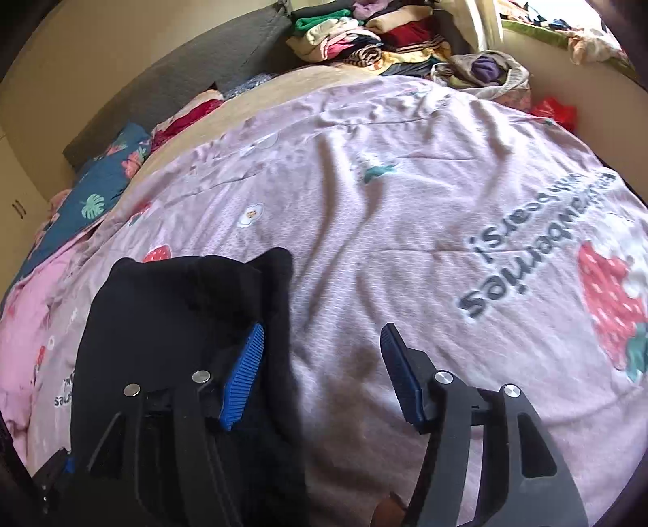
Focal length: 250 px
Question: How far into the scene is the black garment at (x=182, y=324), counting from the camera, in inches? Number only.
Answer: 5.4

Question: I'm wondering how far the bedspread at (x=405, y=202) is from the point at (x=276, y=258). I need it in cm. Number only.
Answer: 11.1

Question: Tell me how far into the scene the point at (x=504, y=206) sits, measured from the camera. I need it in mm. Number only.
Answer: 149

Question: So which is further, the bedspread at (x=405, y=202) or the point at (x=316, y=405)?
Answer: bedspread at (x=405, y=202)

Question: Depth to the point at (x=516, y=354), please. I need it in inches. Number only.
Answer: 3.6

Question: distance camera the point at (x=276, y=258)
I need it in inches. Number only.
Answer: 5.5

